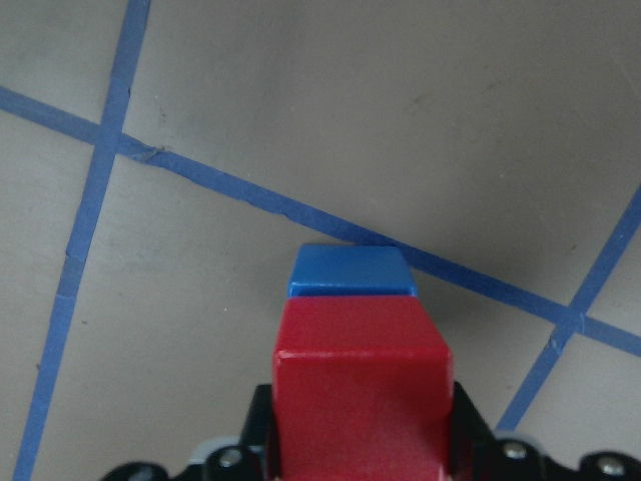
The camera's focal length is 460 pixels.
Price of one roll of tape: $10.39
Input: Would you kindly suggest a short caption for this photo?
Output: Red and blue blocks above a taped surface
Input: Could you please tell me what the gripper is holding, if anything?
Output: A red block
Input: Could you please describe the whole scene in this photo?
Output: A dark gripper at the bottom of the view has a red block between its fingers, with a blue block just beyond it. The surface below is a plain greyish colour, marked with crossing lines of blue tape.
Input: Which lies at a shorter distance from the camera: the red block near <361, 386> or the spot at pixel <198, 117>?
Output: red block near <361, 386>
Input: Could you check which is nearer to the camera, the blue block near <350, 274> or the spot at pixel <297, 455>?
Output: spot at pixel <297, 455>
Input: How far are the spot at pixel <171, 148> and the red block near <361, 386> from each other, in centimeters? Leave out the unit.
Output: 14.0
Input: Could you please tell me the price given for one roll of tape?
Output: $10.39
